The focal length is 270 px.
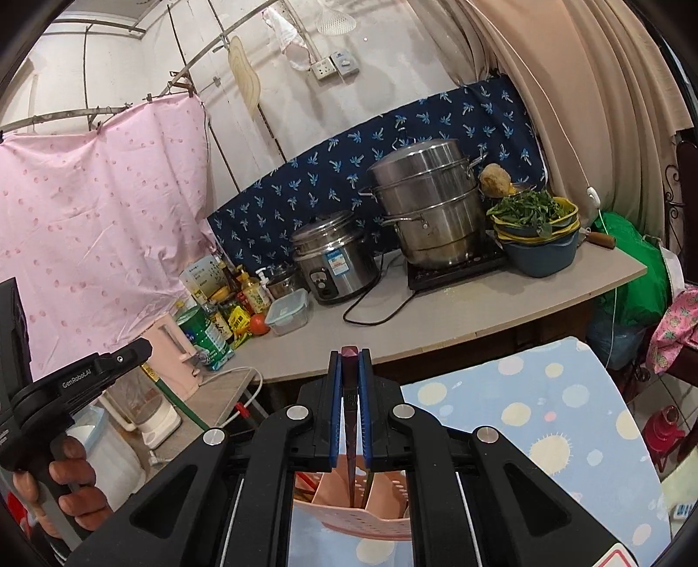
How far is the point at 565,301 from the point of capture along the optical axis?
1.405 feet

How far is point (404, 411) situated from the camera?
2.94 inches

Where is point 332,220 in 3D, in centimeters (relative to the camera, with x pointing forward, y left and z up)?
(80.9, 5.6, 22.4)

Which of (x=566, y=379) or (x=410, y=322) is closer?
(x=566, y=379)

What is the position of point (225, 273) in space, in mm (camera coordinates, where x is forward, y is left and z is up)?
(1063, 532, 85)

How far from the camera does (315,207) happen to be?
103.8cm

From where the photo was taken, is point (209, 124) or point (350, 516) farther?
point (209, 124)

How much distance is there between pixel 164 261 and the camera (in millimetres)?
908

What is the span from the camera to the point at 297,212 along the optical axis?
1.061 metres

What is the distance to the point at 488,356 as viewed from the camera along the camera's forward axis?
0.624m

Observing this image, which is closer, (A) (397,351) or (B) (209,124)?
(A) (397,351)

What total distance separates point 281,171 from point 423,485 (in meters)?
1.114

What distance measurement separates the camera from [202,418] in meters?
0.539

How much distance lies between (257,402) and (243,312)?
1.290ft

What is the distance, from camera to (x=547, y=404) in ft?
0.988

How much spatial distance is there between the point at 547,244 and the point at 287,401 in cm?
88.8

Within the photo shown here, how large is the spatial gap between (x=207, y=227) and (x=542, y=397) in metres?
1.371

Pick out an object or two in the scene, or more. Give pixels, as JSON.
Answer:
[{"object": "dark chopstick", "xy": [350, 419]}]
